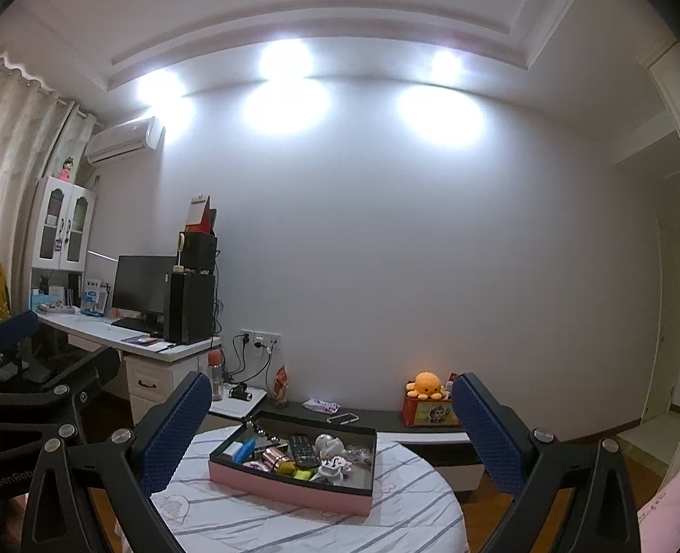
What distance separates pixel (x=377, y=423) from the camera? Give it in feet.
Approx. 4.3 ft

What distance separates the round striped quilt @ (x=289, y=534) from the camera? Give it in feet.
Approx. 0.9 ft

What distance separates pixel (x=446, y=86) from the camera? Give it in feet.
Approx. 5.3 ft

What distance separates pixel (x=505, y=350) from the camera? Give it in feet.
Approx. 4.9 ft

